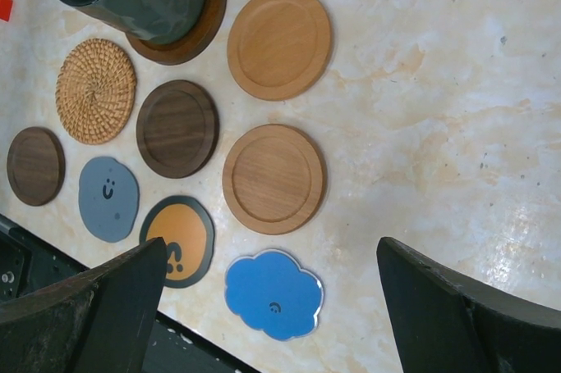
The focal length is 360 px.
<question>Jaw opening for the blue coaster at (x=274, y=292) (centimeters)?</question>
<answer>Just about 8.8 cm.</answer>
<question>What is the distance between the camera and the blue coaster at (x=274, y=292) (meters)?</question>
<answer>Depth: 0.297 m.</answer>
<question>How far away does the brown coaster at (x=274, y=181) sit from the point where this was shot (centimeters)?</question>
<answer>Around 28.9 cm.</answer>
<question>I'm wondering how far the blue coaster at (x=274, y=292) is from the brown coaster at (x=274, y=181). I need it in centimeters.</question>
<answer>About 9.3 cm, straight-line.</answer>
